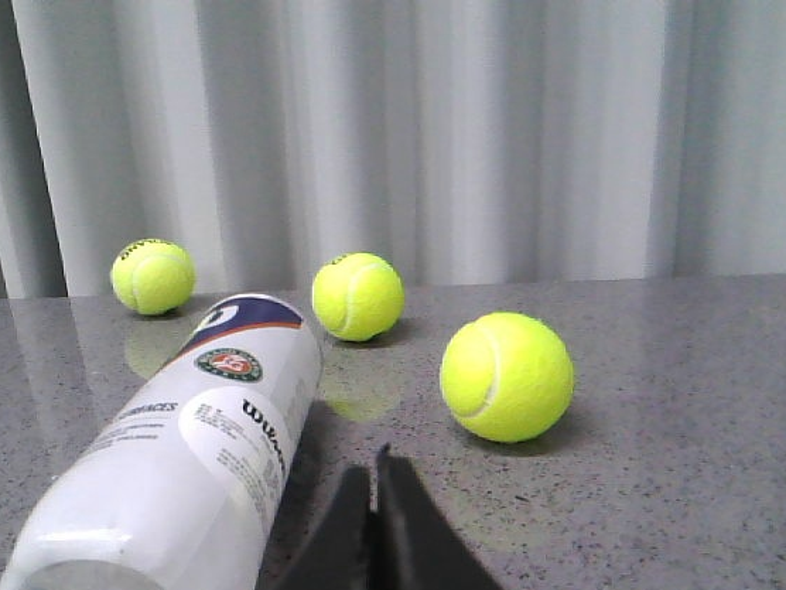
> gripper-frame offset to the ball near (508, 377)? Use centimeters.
right 6 centimeters / down 7 centimeters / forward 20 centimeters
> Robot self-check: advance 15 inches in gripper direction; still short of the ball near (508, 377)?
no
